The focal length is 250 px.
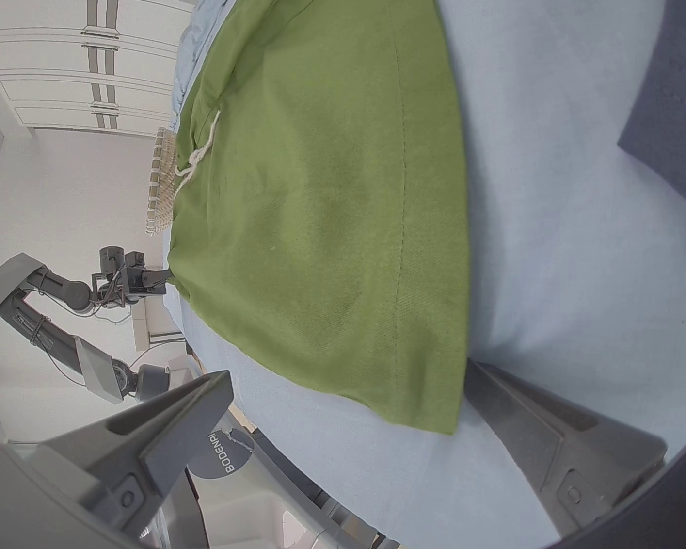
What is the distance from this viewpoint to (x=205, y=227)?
0.849ft

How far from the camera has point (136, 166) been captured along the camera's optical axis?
192.6cm

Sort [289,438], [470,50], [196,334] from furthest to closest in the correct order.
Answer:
[196,334]
[289,438]
[470,50]

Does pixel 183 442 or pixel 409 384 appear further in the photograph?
pixel 409 384

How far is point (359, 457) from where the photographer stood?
0.108 meters

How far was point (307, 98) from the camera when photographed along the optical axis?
115 mm

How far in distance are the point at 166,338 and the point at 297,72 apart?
12.207 feet

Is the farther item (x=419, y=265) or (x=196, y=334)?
(x=196, y=334)

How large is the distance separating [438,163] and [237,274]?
5.02 inches

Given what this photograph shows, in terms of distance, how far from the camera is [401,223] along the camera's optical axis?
0.262ft

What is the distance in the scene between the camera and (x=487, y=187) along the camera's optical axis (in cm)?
6.3

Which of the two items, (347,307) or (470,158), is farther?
(347,307)

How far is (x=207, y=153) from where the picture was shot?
257 mm

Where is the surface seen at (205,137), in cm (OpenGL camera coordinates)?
(-17.0, 16.5, -25.7)

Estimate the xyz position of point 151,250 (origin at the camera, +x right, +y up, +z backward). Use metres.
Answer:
(-2.251, 0.234, -2.491)

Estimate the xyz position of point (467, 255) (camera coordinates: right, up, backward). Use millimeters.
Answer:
(36, 5, -67)

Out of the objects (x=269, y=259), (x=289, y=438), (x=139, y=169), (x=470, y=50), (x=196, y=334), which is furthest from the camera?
(x=139, y=169)

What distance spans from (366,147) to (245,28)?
0.175 m

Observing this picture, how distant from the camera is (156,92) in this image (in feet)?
4.167

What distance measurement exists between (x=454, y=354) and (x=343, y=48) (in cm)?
13.9

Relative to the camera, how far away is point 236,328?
0.166m

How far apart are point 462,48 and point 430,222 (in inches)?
2.44

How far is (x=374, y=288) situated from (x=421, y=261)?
2.0 centimetres
